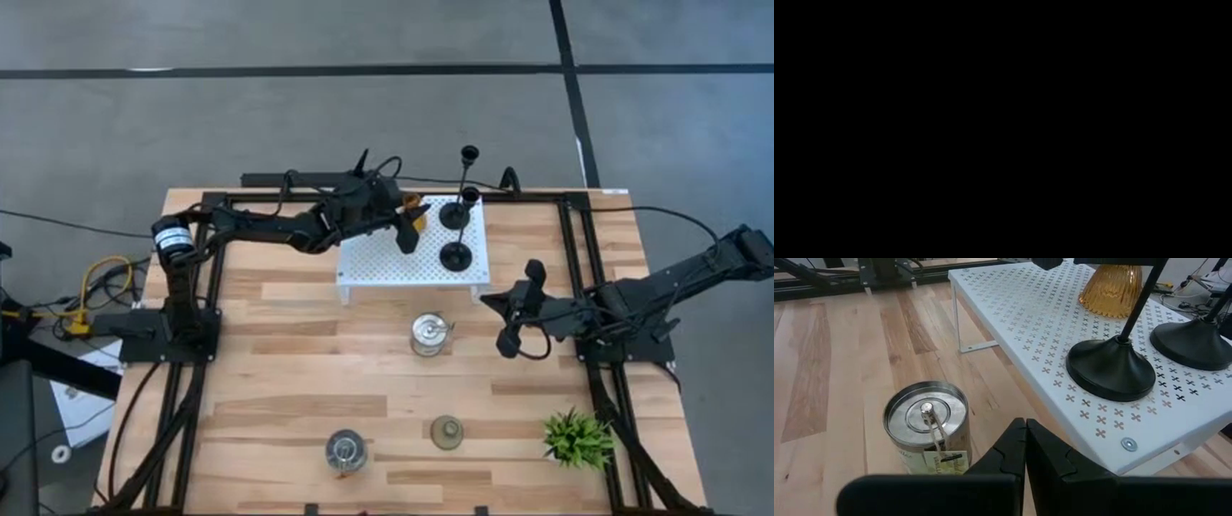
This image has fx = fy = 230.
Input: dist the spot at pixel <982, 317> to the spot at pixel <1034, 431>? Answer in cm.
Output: roughly 18.8 cm
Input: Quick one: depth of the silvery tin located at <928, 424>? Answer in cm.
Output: roughly 20.4 cm
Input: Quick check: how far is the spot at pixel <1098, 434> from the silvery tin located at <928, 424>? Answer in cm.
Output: roughly 13.8 cm
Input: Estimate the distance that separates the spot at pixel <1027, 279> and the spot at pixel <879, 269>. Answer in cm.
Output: roughly 42.7 cm
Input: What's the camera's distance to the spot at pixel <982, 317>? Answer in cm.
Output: roughly 24.8 cm
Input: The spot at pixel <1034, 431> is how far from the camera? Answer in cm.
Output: roughly 8.7 cm
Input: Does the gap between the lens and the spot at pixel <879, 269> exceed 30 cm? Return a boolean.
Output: true
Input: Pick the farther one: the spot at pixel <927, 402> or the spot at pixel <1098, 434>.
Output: the spot at pixel <927, 402>
